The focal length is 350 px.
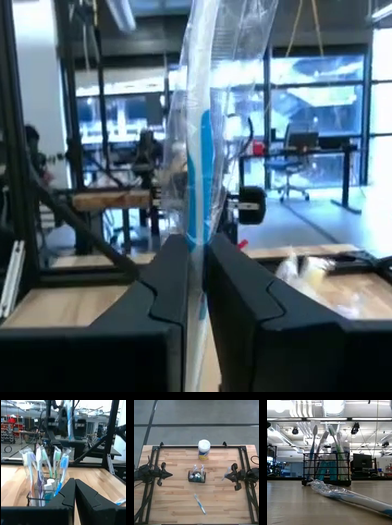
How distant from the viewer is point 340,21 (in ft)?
14.554

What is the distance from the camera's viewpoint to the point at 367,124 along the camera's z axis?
4.727 metres

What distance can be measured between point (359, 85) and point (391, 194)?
1450 mm

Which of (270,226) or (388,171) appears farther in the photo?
(388,171)

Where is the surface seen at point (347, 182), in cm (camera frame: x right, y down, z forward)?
(182.1, -16.6, 440.7)

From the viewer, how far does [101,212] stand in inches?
68.26

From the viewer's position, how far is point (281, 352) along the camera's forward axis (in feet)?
0.179

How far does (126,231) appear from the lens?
9.769ft

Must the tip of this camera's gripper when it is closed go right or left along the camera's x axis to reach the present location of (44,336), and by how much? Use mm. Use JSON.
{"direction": "left", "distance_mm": 16}

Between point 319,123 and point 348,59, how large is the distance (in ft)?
2.805

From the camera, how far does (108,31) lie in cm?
417.4

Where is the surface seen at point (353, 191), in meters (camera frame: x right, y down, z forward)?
(2.119, -0.054, 4.955)

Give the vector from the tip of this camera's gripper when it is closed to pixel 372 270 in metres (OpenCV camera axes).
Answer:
(0.360, 0.136, 0.645)

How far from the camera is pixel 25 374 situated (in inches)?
1.30

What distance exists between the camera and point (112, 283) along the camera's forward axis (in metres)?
0.729

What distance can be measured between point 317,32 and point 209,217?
16.300ft

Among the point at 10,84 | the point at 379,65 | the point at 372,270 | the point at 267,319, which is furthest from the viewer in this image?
the point at 379,65

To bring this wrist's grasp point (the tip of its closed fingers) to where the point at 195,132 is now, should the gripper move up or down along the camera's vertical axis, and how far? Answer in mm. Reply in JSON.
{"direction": "up", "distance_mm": 36}

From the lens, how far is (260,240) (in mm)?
3333

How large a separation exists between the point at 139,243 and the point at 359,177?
332.1 centimetres

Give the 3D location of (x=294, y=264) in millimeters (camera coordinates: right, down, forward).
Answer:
(204, 142, 758)

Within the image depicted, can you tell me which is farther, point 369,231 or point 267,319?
point 369,231

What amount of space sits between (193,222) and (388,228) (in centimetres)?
391.5

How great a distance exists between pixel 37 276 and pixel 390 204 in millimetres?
4442

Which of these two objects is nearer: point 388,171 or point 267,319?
point 267,319

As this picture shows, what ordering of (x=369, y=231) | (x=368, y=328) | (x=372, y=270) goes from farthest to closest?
(x=369, y=231)
(x=372, y=270)
(x=368, y=328)

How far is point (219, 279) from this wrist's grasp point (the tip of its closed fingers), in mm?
26
